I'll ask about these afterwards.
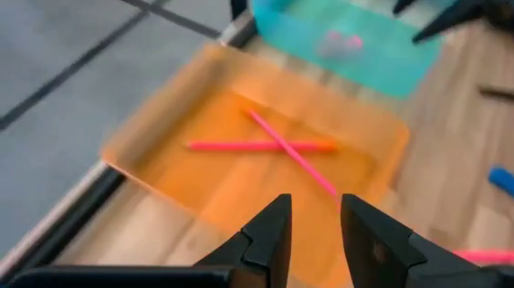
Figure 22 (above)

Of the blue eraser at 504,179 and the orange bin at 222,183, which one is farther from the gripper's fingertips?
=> the blue eraser
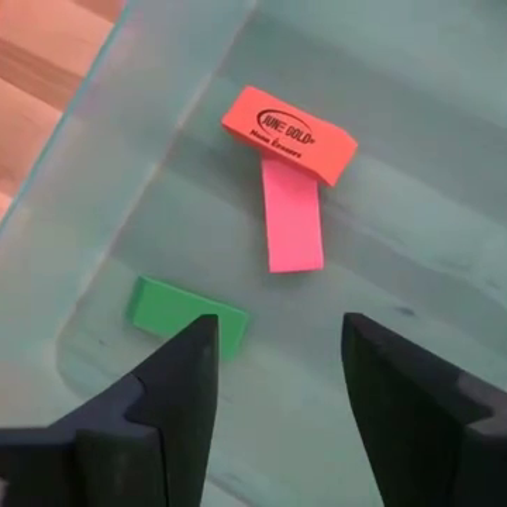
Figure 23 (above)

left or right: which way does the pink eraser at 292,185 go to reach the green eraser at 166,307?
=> left
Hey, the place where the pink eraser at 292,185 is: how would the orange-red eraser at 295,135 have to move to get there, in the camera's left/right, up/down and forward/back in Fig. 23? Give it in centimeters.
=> 0.1 cm to the left, 1.8 cm down, 0.5 cm forward
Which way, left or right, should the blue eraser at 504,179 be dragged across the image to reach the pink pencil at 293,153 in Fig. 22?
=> left
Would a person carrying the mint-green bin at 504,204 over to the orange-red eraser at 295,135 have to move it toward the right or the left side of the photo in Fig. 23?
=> left
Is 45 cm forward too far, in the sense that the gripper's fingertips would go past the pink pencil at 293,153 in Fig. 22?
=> yes
